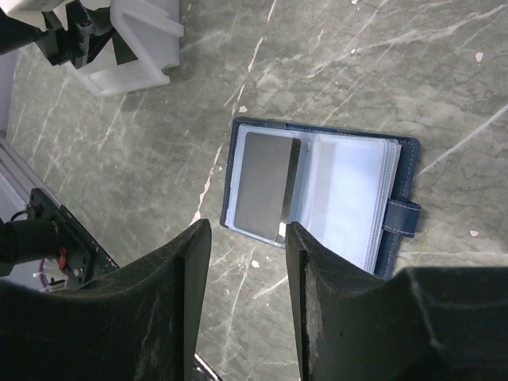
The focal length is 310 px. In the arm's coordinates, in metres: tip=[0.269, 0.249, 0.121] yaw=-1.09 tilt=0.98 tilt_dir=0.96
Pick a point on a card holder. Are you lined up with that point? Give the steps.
Card holder: pixel (402, 213)
Spot straight below the gripper: (331, 206)
Gap right in the image ≈ 0.049 m
Gap up in the image ≈ -0.002 m
Image right, in the arm's axes = (cos(yaw), sin(yaw)) = (cos(-1.09), sin(-1.09)) = (0.462, -0.887)
Image up, in the arm's axes = (-sin(yaw), cos(yaw)) = (0.887, 0.462)
Move = gap right × image right + gap up × image up = 0.049 × (0.462, -0.887) + (-0.002) × (0.887, 0.462) = (0.021, -0.044) m
Target = tip + move = (0.269, 0.249) + (0.021, -0.044) = (0.290, 0.205) m
Length of the move = √(0.021² + (-0.044)²) = 0.049 m
Lined up (within 0.02 m)? 0.049 ≥ 0.02, so no
